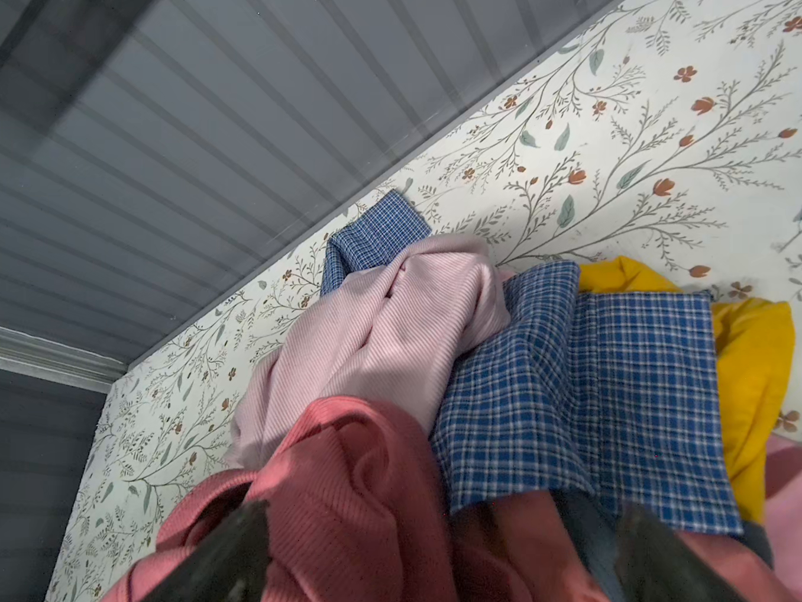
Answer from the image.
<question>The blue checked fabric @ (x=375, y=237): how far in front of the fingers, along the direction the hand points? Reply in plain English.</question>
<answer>Along where the gripper points, the separation between its tips and the blue checked fabric @ (x=375, y=237) is 391 millimetres.</answer>
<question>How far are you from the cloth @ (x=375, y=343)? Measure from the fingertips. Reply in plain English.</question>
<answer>The distance from the fingertips to the cloth @ (x=375, y=343) is 117 millimetres.</answer>
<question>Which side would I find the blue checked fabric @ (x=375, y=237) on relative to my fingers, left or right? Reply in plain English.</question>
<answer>The blue checked fabric @ (x=375, y=237) is positioned to the gripper's left.</answer>
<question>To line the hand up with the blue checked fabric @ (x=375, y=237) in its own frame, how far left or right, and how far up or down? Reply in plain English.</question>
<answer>The in-plane displacement from the gripper axis to the blue checked fabric @ (x=375, y=237) amounts to 76 millimetres to the left and 67 millimetres down.</answer>
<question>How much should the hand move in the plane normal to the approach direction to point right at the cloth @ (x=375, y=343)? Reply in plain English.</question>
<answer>Aligning the claw with the cloth @ (x=375, y=343) in gripper coordinates takes 33 millimetres to the left and 24 millimetres down.</answer>
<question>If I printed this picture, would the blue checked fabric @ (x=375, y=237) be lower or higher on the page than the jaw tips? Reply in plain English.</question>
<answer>The blue checked fabric @ (x=375, y=237) is higher in the picture.</answer>
